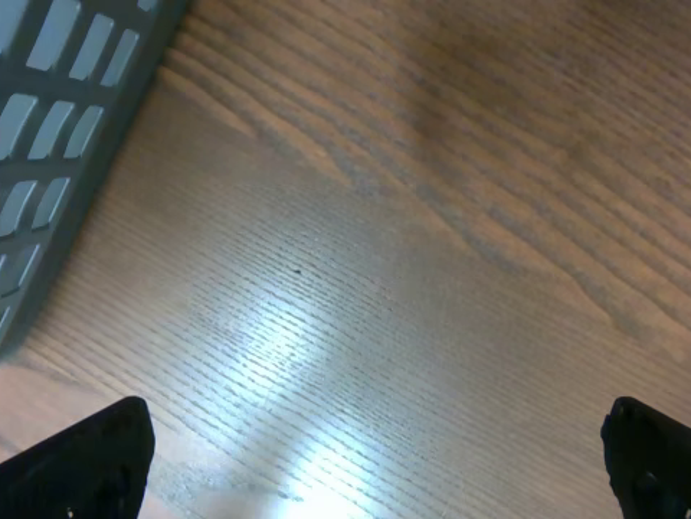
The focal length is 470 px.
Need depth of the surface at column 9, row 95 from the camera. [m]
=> 0.158 m
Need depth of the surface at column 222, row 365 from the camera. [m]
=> 0.279 m
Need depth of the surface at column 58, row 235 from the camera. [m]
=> 0.252 m
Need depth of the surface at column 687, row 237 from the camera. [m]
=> 0.236 m
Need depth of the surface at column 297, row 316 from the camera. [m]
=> 0.269 m
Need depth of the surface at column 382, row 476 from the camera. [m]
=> 0.278 m
